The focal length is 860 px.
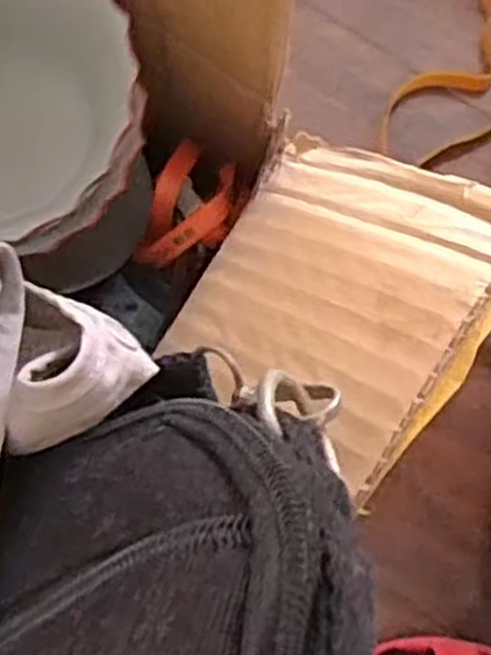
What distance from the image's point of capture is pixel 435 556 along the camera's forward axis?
0.636 metres

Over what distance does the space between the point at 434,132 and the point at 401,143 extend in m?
0.028

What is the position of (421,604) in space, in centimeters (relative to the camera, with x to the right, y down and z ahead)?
(12.3, 19.2, 62.8)

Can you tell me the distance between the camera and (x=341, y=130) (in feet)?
2.218

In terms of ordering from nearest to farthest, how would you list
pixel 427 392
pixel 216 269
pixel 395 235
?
1. pixel 427 392
2. pixel 395 235
3. pixel 216 269

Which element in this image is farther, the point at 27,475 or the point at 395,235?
the point at 395,235

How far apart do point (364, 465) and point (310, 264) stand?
2.53 inches

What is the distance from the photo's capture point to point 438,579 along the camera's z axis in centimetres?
63.1

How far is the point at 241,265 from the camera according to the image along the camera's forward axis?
0.875 ft

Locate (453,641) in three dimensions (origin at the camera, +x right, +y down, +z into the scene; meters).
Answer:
(0.137, 0.206, 0.597)

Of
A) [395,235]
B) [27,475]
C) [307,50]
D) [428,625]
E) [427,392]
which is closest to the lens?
[27,475]

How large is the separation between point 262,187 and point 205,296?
4.4 cm

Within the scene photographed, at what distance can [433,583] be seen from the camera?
631 millimetres

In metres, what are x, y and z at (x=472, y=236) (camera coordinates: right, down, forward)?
(0.061, -0.025, 0.230)

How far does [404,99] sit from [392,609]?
386 mm

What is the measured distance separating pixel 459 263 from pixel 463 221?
0.68 inches

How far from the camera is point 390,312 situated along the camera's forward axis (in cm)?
22.5

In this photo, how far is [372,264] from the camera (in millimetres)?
236

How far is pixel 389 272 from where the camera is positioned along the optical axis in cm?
23.1

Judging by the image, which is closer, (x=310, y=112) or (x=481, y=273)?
(x=481, y=273)

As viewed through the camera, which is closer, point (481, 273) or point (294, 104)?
point (481, 273)

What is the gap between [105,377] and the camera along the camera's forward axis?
186 mm

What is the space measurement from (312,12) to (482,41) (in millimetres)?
145
